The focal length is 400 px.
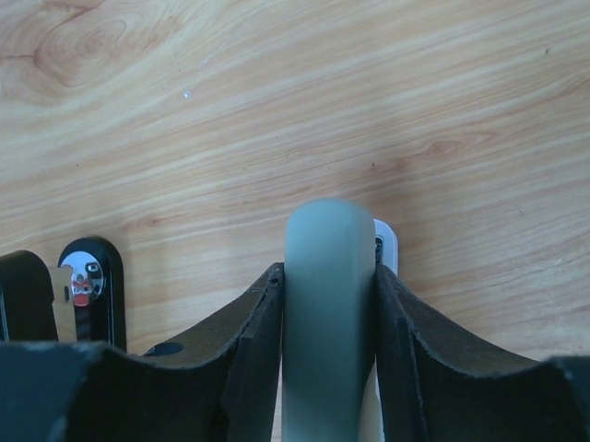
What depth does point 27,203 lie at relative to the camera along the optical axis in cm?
24.2

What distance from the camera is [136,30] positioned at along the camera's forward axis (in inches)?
8.52

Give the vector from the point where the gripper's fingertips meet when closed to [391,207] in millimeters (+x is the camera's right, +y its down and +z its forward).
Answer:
(29, -25, 22)

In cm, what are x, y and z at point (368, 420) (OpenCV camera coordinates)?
(2.3, 6.1, 12.0)

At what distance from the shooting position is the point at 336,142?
179 mm

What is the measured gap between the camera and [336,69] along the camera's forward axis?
17.9 cm

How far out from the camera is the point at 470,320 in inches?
6.26

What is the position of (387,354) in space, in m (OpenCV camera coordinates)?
(0.025, 0.036, 0.107)

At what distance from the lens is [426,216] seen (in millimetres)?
165

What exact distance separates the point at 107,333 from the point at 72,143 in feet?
0.347

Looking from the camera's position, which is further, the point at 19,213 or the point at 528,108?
the point at 19,213

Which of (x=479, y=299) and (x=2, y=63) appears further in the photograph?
(x=2, y=63)

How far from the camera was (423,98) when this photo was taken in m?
0.166

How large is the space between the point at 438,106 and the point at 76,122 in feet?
0.629

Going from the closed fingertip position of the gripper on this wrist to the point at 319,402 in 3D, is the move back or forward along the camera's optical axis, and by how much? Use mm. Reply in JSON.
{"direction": "back", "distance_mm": 32}

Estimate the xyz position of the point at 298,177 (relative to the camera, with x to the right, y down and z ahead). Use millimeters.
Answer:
(2, -20, 185)

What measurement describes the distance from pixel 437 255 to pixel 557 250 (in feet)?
0.152

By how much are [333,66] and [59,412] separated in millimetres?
174

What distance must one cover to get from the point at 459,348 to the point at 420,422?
1.5cm

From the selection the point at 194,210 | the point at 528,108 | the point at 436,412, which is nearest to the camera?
the point at 436,412

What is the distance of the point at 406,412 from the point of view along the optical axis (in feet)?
0.269

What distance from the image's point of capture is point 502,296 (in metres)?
0.155

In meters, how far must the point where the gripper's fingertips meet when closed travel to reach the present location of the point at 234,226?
0.065

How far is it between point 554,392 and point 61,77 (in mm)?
269

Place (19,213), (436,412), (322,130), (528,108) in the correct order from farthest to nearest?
(19,213) → (322,130) → (528,108) → (436,412)

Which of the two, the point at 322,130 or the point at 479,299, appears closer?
the point at 479,299

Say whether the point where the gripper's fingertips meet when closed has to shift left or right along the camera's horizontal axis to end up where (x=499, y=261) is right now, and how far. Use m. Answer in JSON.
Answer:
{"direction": "right", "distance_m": 0.070}
